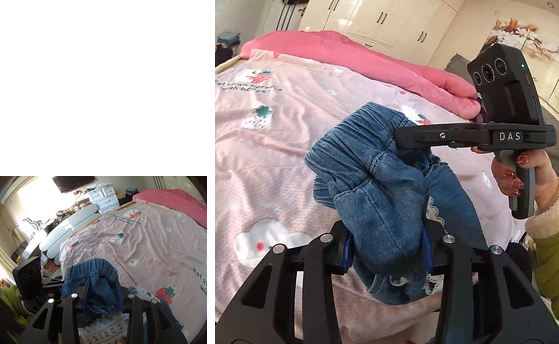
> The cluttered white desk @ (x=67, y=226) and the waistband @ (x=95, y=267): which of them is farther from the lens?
the cluttered white desk
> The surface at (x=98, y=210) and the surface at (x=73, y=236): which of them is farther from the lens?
the surface at (x=98, y=210)
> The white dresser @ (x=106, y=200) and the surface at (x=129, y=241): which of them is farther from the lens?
the white dresser @ (x=106, y=200)
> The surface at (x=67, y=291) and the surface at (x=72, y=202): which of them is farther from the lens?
the surface at (x=72, y=202)
